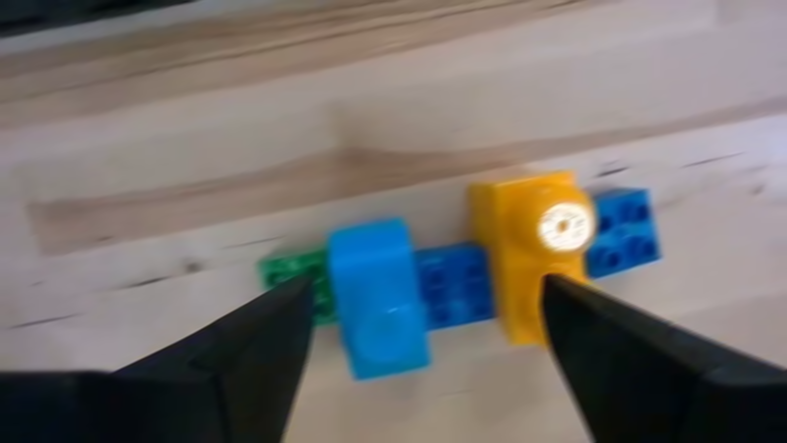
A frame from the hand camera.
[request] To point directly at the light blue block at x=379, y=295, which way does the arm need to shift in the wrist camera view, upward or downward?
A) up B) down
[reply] B
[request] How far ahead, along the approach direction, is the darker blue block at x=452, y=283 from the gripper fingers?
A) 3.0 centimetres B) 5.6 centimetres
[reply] B
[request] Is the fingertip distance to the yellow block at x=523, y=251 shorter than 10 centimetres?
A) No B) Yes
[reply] B
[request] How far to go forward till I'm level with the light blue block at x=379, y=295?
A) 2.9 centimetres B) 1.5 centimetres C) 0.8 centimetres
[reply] A
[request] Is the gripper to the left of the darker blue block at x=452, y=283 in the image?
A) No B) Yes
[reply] B
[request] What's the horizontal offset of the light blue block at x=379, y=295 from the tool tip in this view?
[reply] left: 1.6 centimetres
